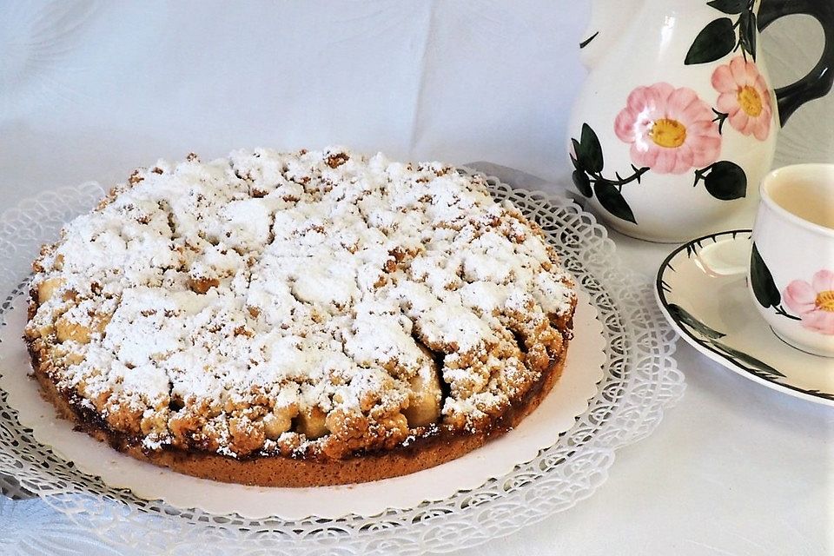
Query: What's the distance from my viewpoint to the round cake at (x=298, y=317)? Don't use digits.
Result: Sixty-three centimetres.
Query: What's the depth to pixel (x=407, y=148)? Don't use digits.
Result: Ninety-five centimetres.
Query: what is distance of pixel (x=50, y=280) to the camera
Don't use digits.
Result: Sixty-six centimetres.
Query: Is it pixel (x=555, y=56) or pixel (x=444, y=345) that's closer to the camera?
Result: Pixel (x=444, y=345).
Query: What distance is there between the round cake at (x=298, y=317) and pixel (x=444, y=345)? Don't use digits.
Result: Seven centimetres.
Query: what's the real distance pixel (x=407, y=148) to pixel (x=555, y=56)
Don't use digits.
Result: Twelve centimetres.
